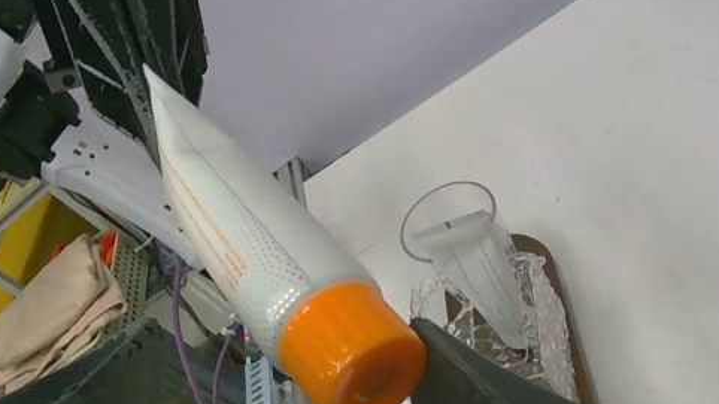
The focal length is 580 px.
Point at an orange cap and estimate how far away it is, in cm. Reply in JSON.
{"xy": [351, 351], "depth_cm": 11.8}
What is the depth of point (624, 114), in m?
0.575
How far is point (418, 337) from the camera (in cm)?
12.6
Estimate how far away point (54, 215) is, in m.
2.726
